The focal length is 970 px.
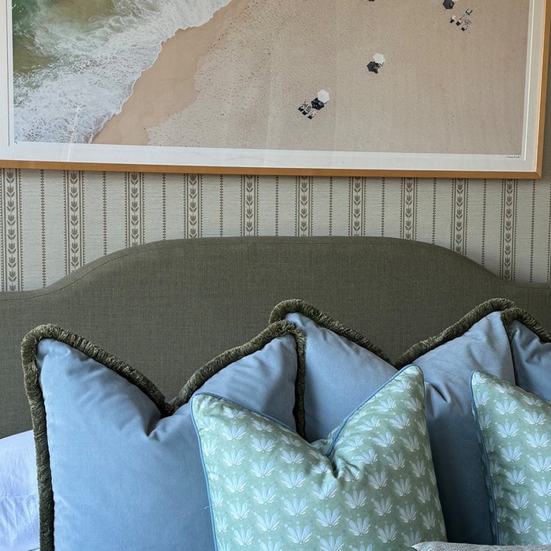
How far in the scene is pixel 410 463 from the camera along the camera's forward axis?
1522 millimetres

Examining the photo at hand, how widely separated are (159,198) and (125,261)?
0.19 meters

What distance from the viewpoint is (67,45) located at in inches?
81.5

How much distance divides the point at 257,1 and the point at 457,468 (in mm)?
1142

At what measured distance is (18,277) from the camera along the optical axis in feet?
6.92

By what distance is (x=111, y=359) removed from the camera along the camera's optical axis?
163 cm

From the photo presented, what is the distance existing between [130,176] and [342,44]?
1.93 feet

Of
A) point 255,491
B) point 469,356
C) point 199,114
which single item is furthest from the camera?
point 199,114

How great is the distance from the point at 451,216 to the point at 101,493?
1281 millimetres

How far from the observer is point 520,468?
1.61 meters

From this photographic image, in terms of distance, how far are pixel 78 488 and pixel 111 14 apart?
1.07 meters

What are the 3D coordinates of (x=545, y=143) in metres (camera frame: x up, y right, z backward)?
(0.34, 0.69, -2.53)

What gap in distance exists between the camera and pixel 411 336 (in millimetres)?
2309

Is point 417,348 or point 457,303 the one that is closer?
point 417,348

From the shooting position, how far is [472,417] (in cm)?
172

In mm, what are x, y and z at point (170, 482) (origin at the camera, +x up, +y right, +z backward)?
(-324, -165, -1521)

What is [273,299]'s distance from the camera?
86.3 inches

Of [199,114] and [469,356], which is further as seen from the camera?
[199,114]

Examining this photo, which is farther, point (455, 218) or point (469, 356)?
point (455, 218)

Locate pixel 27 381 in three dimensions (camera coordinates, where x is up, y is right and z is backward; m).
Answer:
(-0.17, -0.41, -1.59)

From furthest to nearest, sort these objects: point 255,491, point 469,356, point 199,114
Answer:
point 199,114
point 469,356
point 255,491

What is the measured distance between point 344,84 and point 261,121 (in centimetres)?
22

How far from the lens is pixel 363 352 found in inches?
69.9
